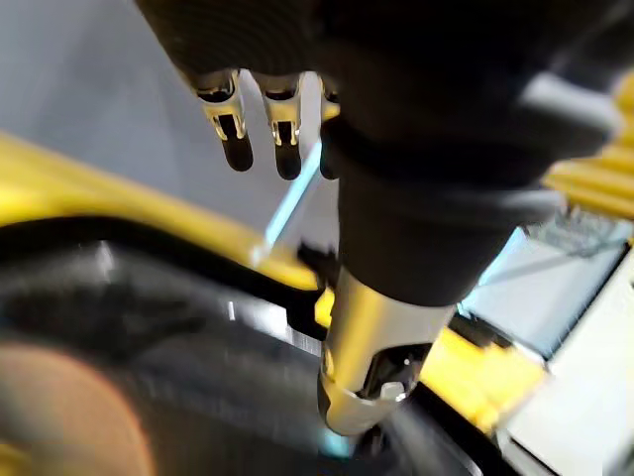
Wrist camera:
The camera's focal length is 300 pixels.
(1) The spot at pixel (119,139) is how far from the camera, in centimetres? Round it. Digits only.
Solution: 56
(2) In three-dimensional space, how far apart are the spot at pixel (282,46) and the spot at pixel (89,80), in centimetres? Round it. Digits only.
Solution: 64
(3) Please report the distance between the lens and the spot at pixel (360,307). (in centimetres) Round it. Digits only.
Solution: 8
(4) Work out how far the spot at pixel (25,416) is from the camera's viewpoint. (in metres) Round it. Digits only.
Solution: 0.12
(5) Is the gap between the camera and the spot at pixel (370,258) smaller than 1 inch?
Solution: No
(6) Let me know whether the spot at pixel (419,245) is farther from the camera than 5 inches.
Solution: No
